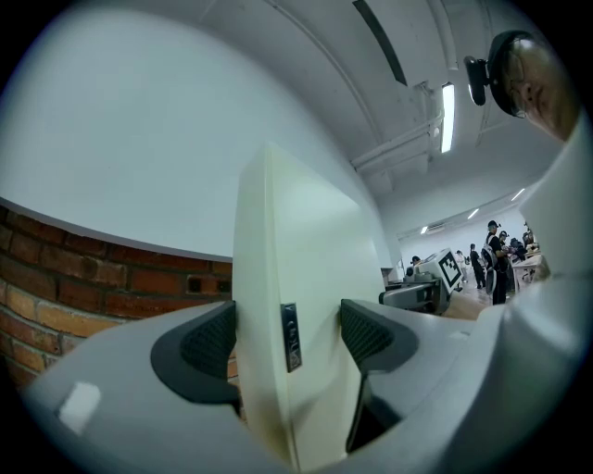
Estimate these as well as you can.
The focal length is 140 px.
Estimate the true distance between point (217, 298) and point (311, 343). In m, please.
0.314 meters.
Quick one: depth of point (217, 298), in m?
0.315 meters.
Not the pixel distance, the real one: how far is point (300, 288) from point (365, 148), in m?
2.653 meters.
Give me the depth of point (365, 148). In m, please.
1.956 meters.
camera to point (359, 162) distance pls
In m, please.
1.866 meters.
Of point (311, 343) and point (401, 192), which has the smaller depth?
Point (311, 343).
Work out how far point (246, 116) is from point (401, 192). In m, please.
3.910 meters.
Estimate depth: point (300, 288). In m, please.
0.101 meters.
